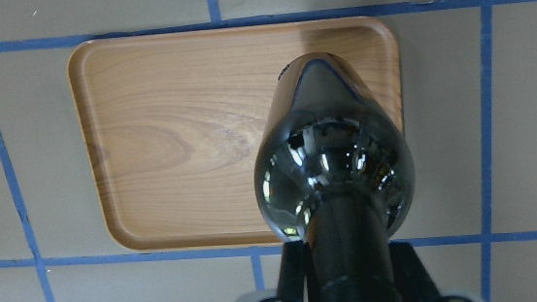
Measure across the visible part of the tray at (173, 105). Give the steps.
True span ~ 22.5 cm
Edge pixels: (230, 29), (249, 244)
Span in pixels = sqrt((249 - 230)**2 + (244 - 29)**2) = 216 px
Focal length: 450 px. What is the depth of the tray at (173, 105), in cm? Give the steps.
Depth = focal length * true span / span in pixels = 450 * 22.5 / 216 = 46.9 cm
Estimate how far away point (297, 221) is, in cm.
18.4
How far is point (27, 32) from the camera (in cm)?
42.5
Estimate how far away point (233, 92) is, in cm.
43.0
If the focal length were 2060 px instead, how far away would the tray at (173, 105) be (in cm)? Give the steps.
Depth = focal length * true span / span in pixels = 2060 * 22.5 / 216 = 214.6 cm
